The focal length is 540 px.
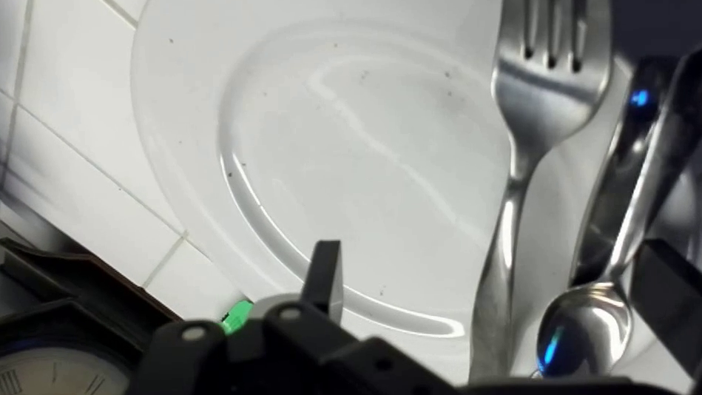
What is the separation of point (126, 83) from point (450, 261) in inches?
6.46

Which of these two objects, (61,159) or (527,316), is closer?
(527,316)

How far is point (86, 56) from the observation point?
252 mm

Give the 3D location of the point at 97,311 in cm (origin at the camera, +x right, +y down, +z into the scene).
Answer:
(-17.2, 7.8, 38.5)

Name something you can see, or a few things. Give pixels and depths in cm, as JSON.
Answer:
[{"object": "white plate", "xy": [355, 180], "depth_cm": 21.2}, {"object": "silver spoon", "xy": [587, 328], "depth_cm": 17.2}, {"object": "silver fork", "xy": [550, 99], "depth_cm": 13.0}, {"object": "dark-looking knife", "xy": [606, 202], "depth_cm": 14.2}]

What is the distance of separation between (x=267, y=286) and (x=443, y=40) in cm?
17.8

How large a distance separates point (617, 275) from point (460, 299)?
8.0cm

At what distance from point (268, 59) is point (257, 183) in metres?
0.070

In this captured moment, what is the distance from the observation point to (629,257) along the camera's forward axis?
0.153m

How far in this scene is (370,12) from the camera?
15.0 cm

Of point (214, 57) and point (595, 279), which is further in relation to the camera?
point (214, 57)

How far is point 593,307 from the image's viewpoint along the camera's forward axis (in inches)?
6.65

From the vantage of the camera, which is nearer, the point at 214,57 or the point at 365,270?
the point at 214,57

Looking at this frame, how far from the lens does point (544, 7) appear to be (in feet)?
0.391

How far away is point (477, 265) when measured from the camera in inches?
8.38

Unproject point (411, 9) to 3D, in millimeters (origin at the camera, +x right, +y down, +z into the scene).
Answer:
(16, -50, 144)

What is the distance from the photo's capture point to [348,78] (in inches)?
7.06

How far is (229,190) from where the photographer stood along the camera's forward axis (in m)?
0.247
